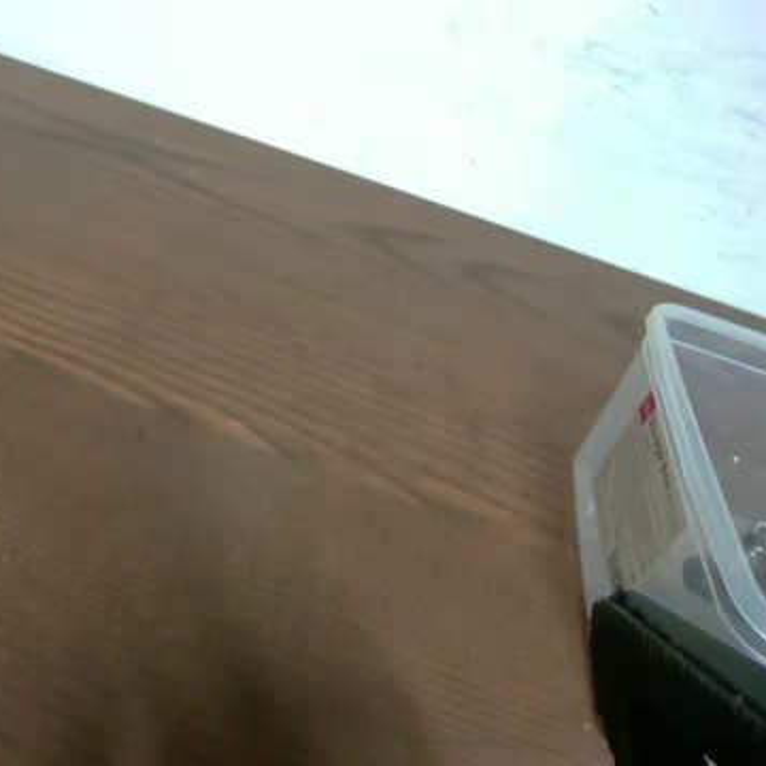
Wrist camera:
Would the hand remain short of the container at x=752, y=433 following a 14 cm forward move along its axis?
Yes
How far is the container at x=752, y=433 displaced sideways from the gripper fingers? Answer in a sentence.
The horizontal offset in the image from the tool tip to the container at x=752, y=433 is 0.235 m to the right.
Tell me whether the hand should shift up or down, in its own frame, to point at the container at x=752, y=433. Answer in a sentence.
For pointing at the container at x=752, y=433, the required vertical shift in the gripper's own frame is down.
